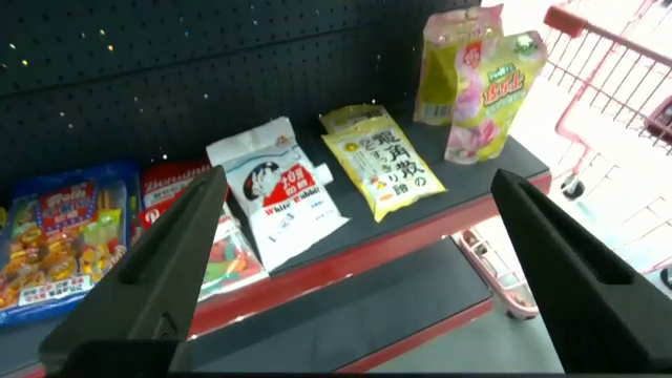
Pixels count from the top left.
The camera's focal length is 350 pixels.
To bring the cart to the horizontal middle of the image, push it to the left.
Carrying the cart to the white candy bag located at <284, 198> means a horizontal move to the left in the frame.
In this shot, the vertical image direction of the cart with respect to the white candy bag located at <284, 198> is up.
Which way the yellow lozenge bag located at <391, 174> moves to reach the white candy bag located at <284, 198>, left or right in the image: left.
The cart is the target; the vertical direction the yellow lozenge bag located at <391, 174> needs to travel in the image is up.
